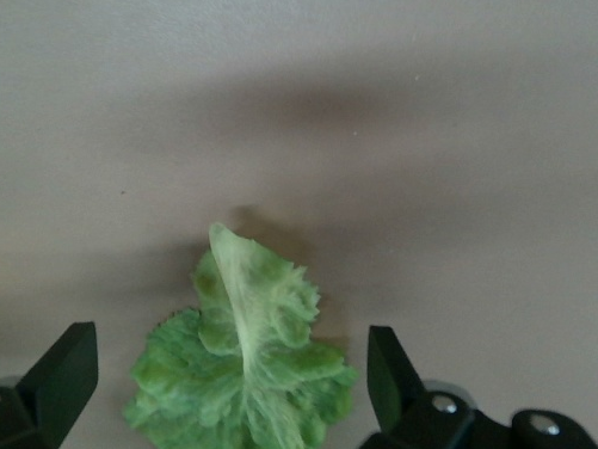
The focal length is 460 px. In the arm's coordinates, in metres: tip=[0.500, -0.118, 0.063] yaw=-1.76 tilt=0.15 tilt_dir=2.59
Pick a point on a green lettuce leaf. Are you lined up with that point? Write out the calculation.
Green lettuce leaf: pixel (233, 379)
Where the gripper would land: (245, 284)
Error right in the picture ≈ -0.010 m
Error up in the picture ≈ -0.065 m
Picture right, in the arm's axes = (cos(yaw), sin(yaw)) = (cos(-1.76), sin(-1.76)) = (-0.188, -0.982)
Picture up, in the arm's axes = (-sin(yaw), cos(yaw)) = (0.982, -0.188)
Move = error right × picture right + error up × picture up = -0.010 × (-0.188, -0.982) + (-0.065) × (0.982, -0.188) = (-0.062, 0.022) m
Target = tip + move = (0.500, -0.118) + (-0.062, 0.022) = (0.438, -0.096) m
Length of the move = √((-0.062)² + 0.022²) = 0.066 m
Lined up (within 0.02 m)? 0.066 ≥ 0.02, so no
